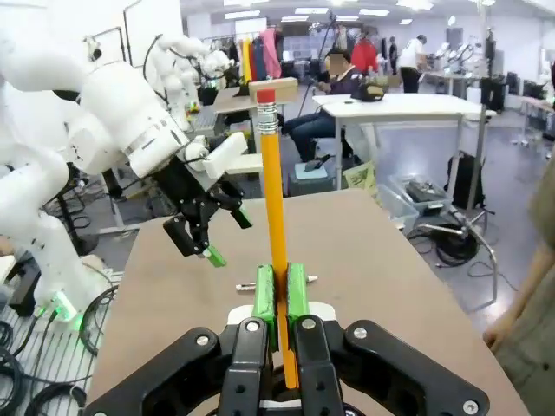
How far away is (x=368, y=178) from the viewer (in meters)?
2.299

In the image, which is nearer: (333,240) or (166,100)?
(333,240)

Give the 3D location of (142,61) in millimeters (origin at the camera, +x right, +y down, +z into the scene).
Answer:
(-1138, -1290, 2242)

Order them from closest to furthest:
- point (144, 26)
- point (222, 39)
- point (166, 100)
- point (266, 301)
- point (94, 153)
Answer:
point (266, 301) → point (94, 153) → point (166, 100) → point (144, 26) → point (222, 39)

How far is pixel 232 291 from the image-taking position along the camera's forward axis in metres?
0.526

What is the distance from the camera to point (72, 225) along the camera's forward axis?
2039mm

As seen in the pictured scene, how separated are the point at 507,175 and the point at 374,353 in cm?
350.0

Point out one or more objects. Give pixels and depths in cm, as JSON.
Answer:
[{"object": "pencil", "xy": [270, 173], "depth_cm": 12.5}]

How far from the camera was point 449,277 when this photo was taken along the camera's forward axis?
5.380 ft

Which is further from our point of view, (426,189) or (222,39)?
(222,39)

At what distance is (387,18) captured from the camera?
4.524 m

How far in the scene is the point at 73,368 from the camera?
51.0cm

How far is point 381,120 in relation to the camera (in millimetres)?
1623

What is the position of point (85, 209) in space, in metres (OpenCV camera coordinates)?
(-1.825, -0.057, 2.585)

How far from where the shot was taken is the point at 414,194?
7.220ft

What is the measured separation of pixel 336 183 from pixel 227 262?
162.4cm

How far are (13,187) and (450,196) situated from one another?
2447 mm

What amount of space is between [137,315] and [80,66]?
436mm
